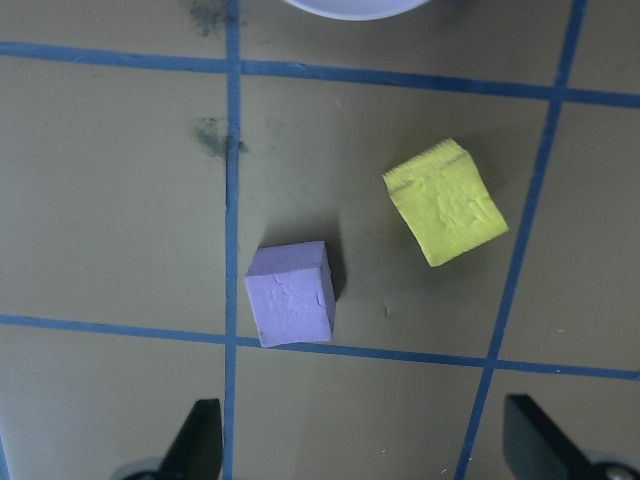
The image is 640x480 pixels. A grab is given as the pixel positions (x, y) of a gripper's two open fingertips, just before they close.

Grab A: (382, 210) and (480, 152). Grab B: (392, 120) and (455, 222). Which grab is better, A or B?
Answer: A

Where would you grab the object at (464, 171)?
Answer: [[392, 226], [489, 173]]

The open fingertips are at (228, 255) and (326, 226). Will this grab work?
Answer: No

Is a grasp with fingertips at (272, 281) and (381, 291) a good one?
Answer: No

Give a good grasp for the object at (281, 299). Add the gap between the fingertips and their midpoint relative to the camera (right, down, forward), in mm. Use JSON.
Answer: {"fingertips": [[237, 278], [345, 290]], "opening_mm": 87, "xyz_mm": [-27, 38, 369]}

